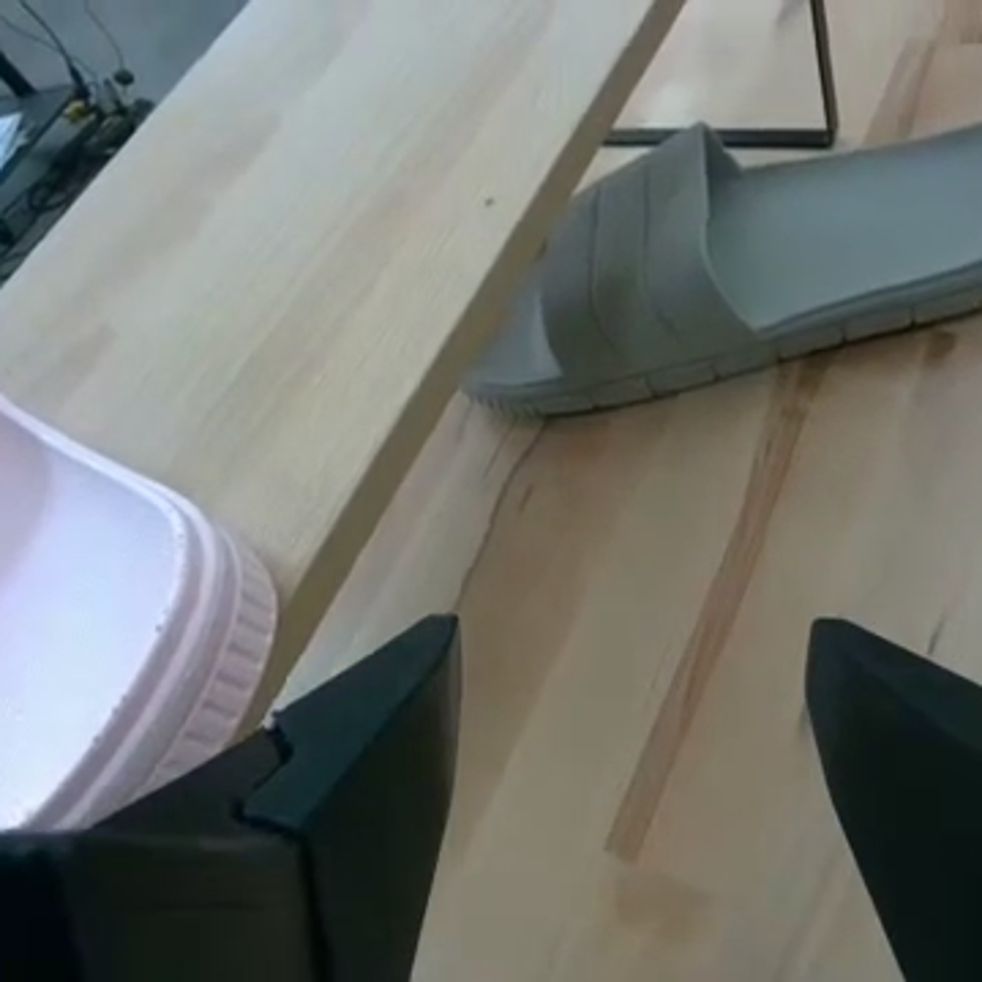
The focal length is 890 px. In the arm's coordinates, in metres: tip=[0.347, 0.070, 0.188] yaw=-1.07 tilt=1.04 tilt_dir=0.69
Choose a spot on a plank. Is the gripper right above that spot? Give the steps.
Plank: pixel (331, 274)
Spot straight below the gripper: (797, 954)
Gap right in the image ≈ -0.084 m
Gap up in the image ≈ 0.143 m
Image right, in the arm's axes = (cos(yaw), sin(yaw)) = (cos(-1.07), sin(-1.07)) = (0.480, -0.877)
Image up, in the arm's axes = (-sin(yaw), cos(yaw)) = (0.877, 0.480)
Move = gap right * image right + gap up * image up = -0.084 * (0.480, -0.877) + 0.143 * (0.877, 0.480) = (0.085, 0.142) m
New position = tip + move = (0.347, 0.070) + (0.085, 0.142) = (0.432, 0.212) m
Distance to move = sqrt(0.085^2 + 0.142^2) = 0.165 m
Lined up (within 0.02 m)? 0.165 >= 0.02, so no
